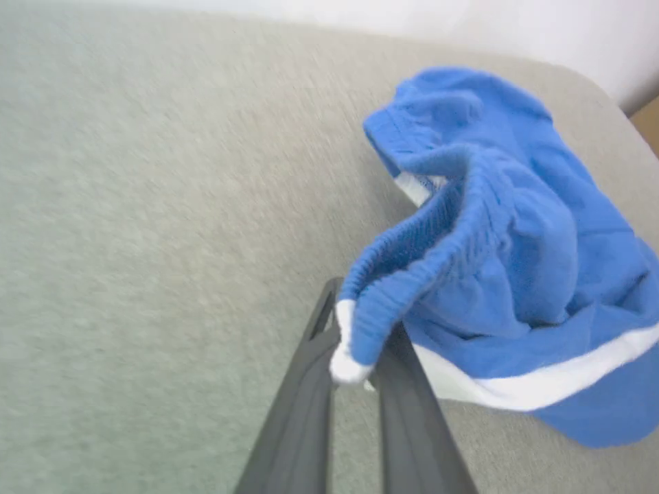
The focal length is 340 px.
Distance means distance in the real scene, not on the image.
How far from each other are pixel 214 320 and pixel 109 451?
56 mm

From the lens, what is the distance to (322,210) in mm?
190

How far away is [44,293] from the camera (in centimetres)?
13.9

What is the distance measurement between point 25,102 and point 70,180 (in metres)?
0.058

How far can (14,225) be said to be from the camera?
0.148 meters

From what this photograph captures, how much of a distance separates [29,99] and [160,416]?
174 millimetres

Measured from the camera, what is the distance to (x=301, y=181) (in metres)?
0.196

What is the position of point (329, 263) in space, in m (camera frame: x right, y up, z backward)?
(0.000, -0.009, -0.176)

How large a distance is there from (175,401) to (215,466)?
1.12 inches

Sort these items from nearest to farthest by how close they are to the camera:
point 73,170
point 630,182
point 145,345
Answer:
point 145,345 < point 73,170 < point 630,182

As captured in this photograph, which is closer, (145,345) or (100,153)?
(145,345)

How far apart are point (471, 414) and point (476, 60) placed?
344mm

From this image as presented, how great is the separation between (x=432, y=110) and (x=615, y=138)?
33.6cm

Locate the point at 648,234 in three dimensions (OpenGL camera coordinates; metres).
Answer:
(0.311, 0.012, -0.292)

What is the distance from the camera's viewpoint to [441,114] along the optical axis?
0.194 meters

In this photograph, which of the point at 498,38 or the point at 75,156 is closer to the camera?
the point at 75,156

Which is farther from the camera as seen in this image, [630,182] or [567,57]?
[567,57]

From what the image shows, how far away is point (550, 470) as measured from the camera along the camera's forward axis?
0.170 m

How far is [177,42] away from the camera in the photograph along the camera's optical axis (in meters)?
0.230

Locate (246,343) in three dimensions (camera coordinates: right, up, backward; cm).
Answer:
(-3.5, -4.2, -15.0)

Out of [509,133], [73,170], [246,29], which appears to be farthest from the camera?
[246,29]

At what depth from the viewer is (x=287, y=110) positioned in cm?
22.3

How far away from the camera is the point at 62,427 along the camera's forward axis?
123 millimetres
